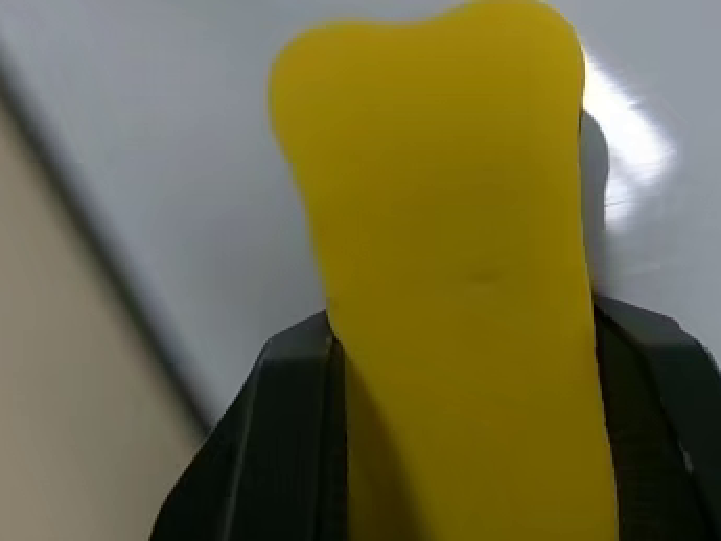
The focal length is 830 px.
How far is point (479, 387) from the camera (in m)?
0.087
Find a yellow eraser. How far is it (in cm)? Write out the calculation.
Pixel: (427, 136)
Edges: (328, 314), (588, 288)
Size in pixels = sqrt((588 - 328)^2 + (314 - 288)^2) = 261 px
Actual size: about 2.8 cm
Distance = focal length * actual size / size in pixels = 830 * 2.8 / 261 = 8.9 cm
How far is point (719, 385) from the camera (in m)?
0.075
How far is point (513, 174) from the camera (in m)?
0.089
